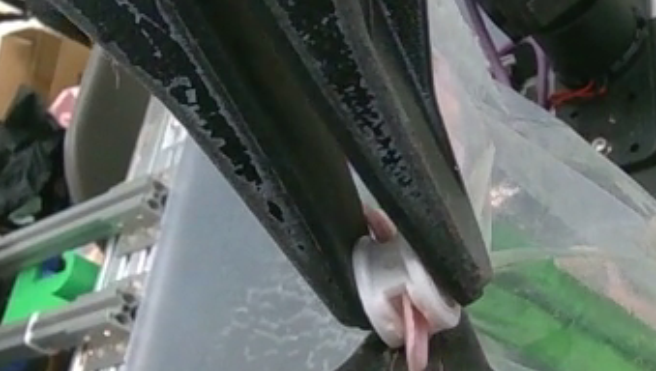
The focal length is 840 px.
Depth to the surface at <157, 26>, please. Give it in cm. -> 9.0 centimeters
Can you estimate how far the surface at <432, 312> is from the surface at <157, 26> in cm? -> 4.9 centimeters
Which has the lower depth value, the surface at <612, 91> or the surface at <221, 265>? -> The surface at <612, 91>
